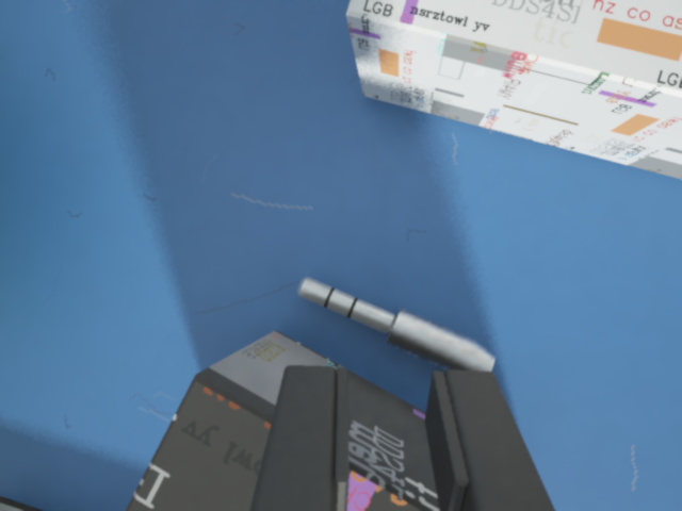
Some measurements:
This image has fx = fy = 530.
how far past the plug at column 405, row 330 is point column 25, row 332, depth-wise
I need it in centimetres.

2.5 cm

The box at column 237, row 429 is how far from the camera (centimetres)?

9.7 cm

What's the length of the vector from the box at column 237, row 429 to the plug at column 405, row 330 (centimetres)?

6.5 cm

